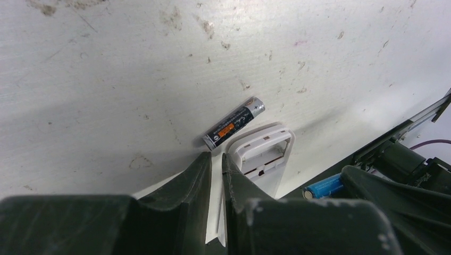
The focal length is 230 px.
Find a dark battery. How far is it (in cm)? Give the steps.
Position in the image: (240, 118)
Endpoints: (206, 144), (261, 101)
Apparent span = √((261 − 206)² + (144 − 101)²) = 70 px
Physical span ≈ 4.2 cm
Depth = focal length × physical span / apparent span = 230 × 4.2 / 70 = 13.8 cm
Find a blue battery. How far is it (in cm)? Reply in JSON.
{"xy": [327, 186], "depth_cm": 15.0}
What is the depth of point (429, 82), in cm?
35.8
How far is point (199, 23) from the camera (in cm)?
9.6
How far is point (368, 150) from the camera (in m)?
0.37
